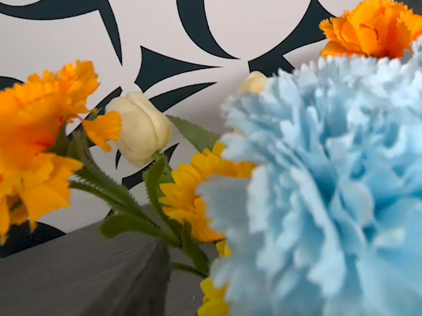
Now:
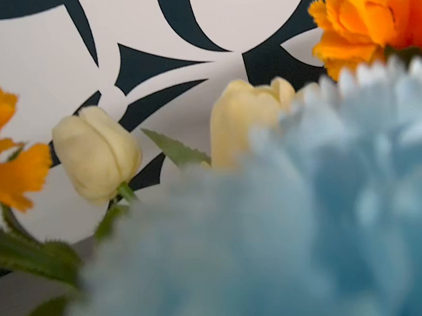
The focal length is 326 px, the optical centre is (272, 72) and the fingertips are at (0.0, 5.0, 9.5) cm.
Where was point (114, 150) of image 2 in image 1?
[153, 124]
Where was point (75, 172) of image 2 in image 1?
[124, 138]
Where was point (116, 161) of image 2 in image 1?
[155, 132]
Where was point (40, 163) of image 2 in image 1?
[115, 123]
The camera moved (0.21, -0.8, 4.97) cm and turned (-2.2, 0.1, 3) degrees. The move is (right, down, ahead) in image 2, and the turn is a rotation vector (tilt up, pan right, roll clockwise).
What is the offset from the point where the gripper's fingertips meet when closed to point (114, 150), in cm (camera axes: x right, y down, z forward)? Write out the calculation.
Match in image 1: (153, 124)
Lens distortion: small
Without the rotation = (153, 124) rotated by (2.2, -0.1, -3) degrees = (156, 117)
Disparity in x = 156 - 114 = 42 px
Pixels from centre = 156 - 272 = -116 px
Depth = (focal length × move right - pixels from centre × move ahead) / disparity = (326 × 0.21 - (-116) × 4.97) / 42 = (68.46 - (-576.52)) / 42 = 644.98 / 42 = 15.4 cm
Right of the camera ≈ -7.5 cm
Down from the camera ≈ 3.5 cm
Offset = (right, down, depth) - fingertips = (-7.5, 3.5, 15.4) - (0.0, 5.0, 9.5) = (-7.5, -1.5, 5.9) cm
Is that point where the fingertips would close? no
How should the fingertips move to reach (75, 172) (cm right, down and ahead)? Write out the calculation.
Match in image 1: (124, 138)
Lens distortion: small
Without the rotation = (124, 138) rotated by (2.2, -0.1, -3) degrees = (128, 133)
Disparity in x = 128 - 75 = 53 px
Pixels from centre = 128 - 272 = -144 px
Depth = (focal length × move right - pixels from centre × move ahead) / disparity = (326 × 0.21 - (-144) × 4.97) / 53 = (68.46 - (-715.68)) / 53 = 784.14 / 53 = 14.8 cm
Right of the camera ≈ -9.0 cm
Down from the camera ≈ 4.3 cm
Offset = (right, down, depth) - fingertips = (-9.0, 4.3, 14.8) - (0.0, 5.0, 9.5) = (-9.0, -0.7, 5.3) cm
Is that point where the fingertips would close? no
